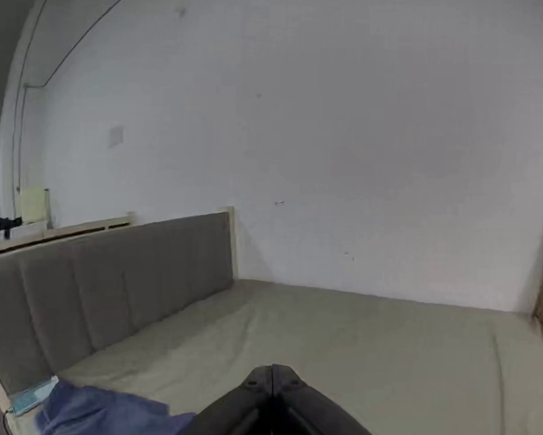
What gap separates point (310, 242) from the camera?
1.143 m

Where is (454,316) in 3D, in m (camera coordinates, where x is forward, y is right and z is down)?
(0.752, 0.708, 0.344)

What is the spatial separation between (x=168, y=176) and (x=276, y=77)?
2.817 feet

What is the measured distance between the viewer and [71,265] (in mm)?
565

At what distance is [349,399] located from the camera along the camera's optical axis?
1.394ft

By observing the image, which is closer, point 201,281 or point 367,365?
point 367,365

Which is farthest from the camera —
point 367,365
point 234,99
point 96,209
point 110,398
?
point 96,209

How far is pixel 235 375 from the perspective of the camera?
1.722 ft

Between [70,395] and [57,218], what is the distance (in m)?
3.163

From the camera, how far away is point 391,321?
2.521ft

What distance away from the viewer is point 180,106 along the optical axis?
1424 mm

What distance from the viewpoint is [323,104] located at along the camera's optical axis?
1.062m

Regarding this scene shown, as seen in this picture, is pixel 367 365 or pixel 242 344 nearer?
pixel 367 365

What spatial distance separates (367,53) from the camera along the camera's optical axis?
94.5 centimetres

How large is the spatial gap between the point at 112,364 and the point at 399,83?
142.8 centimetres

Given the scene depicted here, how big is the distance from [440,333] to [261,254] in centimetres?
88.1

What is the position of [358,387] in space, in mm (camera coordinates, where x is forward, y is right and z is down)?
(463, 204, 376)

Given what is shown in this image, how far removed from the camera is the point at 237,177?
1283 millimetres

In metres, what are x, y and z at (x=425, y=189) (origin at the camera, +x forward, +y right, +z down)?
(0.905, 0.615, -0.134)

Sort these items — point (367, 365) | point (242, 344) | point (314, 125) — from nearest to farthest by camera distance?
point (367, 365)
point (242, 344)
point (314, 125)

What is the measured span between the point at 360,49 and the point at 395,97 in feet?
0.914

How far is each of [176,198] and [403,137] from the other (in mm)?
1262

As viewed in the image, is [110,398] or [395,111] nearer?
[110,398]
